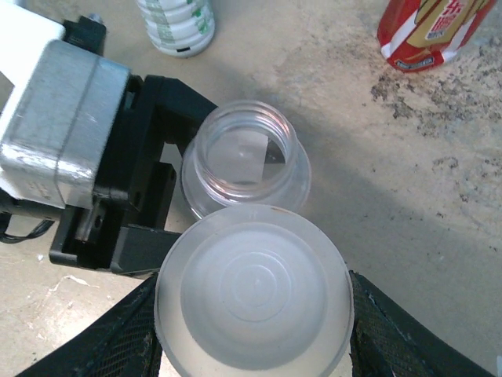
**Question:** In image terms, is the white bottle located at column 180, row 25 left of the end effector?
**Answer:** yes

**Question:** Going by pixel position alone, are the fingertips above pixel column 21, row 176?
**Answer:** no

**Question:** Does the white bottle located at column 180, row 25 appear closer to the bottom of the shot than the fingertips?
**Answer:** no

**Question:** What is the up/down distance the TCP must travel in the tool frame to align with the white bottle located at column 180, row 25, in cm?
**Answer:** up by 7.4 cm

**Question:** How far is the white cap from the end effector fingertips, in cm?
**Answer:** roughly 0.7 cm

